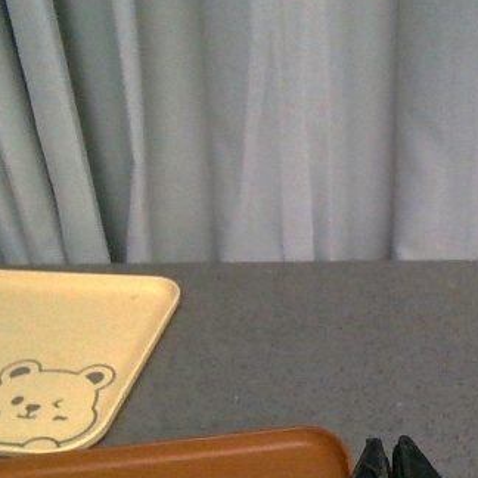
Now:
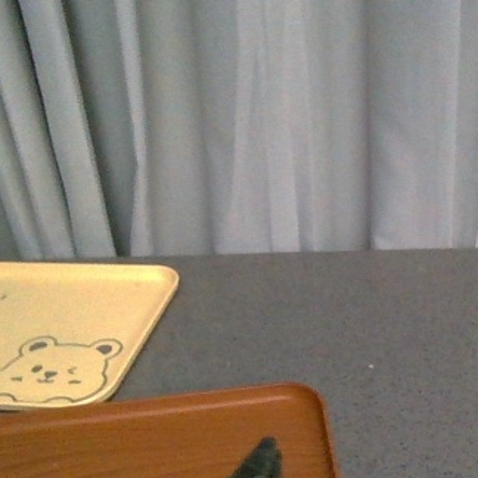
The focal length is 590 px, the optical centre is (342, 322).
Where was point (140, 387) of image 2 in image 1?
[136, 426]
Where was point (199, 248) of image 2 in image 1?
[203, 255]
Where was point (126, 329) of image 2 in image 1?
[120, 352]
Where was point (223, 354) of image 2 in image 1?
[230, 386]
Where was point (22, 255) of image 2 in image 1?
[6, 260]
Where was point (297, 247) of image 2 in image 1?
[311, 255]
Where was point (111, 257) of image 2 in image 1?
[104, 264]
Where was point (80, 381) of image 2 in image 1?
[66, 417]
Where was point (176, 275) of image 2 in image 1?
[176, 287]
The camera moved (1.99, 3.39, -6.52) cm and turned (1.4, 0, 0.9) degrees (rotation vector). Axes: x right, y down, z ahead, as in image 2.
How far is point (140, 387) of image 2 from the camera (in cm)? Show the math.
Match in image 1: (136, 426)
Lens distortion: small
With the camera's turn undone = (136, 426) rotated by (-1.4, 0, -0.9) degrees = (137, 444)
Disparity in y = 444 - 387 = 57 px
Pixels from centre = 444 - 322 = 122 px
Depth = (focal length * move down - pixels from centre * move ahead) / disparity = (590 * 3.39 - 122 * (-6.52)) / 57 = (2000.1 - (-795.44)) / 57 = 2795.54 / 57 = 49.0 cm
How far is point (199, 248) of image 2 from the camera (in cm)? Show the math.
Match in image 1: (203, 255)
Lens distortion: small
With the camera's turn undone = (203, 255) rotated by (-1.4, 0, -0.9) degrees = (202, 272)
Disparity in y = 272 - 248 = 24 px
Pixels from centre = 272 - 322 = -50 px
Depth = (focal length * move down - pixels from centre * move ahead) / disparity = (590 * 3.39 - (-50) * (-6.52)) / 24 = (2000.1 - 326) / 24 = 1674.1 / 24 = 69.8 cm
